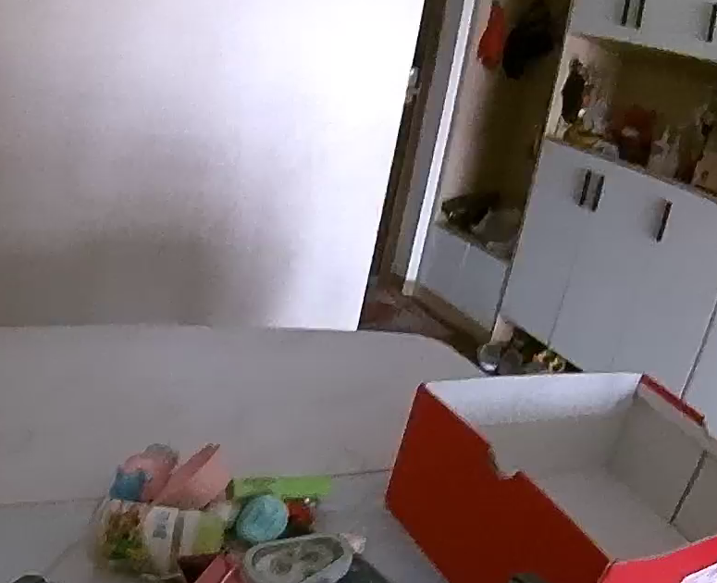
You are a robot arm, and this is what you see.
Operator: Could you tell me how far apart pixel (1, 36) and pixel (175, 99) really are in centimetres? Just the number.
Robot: 35
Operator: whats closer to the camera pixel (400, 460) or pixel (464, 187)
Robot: pixel (400, 460)
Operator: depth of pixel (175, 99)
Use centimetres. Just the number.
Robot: 125
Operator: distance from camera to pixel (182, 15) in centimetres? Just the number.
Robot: 121
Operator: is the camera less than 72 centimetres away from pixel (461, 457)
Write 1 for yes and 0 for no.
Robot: 1
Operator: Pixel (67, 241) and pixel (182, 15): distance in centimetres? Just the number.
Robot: 48
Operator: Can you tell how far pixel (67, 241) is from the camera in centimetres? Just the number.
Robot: 125
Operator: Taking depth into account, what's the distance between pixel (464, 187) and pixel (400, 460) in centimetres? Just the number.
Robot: 262
